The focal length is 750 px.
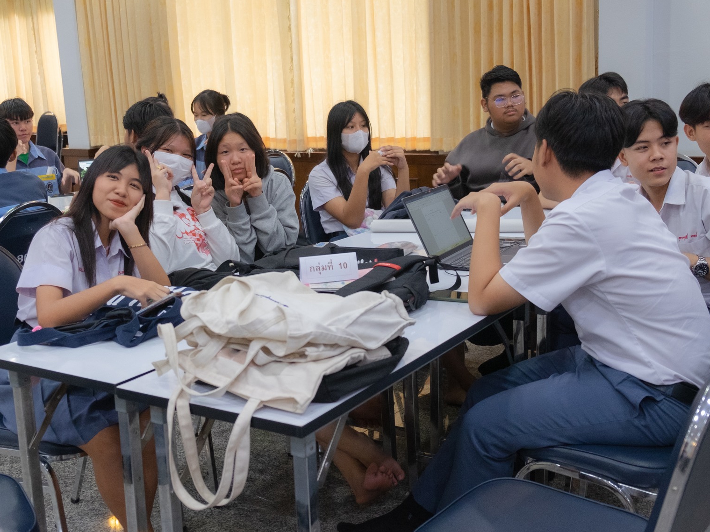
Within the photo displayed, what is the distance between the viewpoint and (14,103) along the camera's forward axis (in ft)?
15.8

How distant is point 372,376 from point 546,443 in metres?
0.50

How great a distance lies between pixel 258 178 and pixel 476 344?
1.25 metres

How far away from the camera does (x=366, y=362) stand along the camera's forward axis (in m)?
1.37

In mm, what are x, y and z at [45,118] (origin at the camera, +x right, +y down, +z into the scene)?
(-3001, -1428, 7118)

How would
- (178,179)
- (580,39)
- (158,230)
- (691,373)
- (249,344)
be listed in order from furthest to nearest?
1. (580,39)
2. (178,179)
3. (158,230)
4. (691,373)
5. (249,344)

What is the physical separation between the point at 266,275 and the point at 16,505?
67cm

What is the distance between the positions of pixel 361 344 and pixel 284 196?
5.64 ft

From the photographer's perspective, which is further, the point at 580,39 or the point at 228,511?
the point at 580,39

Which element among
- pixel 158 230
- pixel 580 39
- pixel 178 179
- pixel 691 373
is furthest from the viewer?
pixel 580 39

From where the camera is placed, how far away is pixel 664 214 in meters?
2.32

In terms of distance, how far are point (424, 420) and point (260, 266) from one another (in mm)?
1080

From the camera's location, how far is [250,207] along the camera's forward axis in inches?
111

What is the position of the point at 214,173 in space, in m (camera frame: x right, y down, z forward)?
(-0.54, -0.36, 2.84)

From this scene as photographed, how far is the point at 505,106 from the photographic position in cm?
346

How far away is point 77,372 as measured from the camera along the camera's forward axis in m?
1.50

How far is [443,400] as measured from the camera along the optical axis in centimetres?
250

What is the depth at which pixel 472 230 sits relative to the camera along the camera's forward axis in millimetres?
2767

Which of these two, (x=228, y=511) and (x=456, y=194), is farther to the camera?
(x=456, y=194)

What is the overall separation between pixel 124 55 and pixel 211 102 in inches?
120

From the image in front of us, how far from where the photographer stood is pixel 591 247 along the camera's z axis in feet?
5.34

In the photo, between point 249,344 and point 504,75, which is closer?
point 249,344

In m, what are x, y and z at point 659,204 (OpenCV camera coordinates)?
(0.96, -0.19, 2.38)
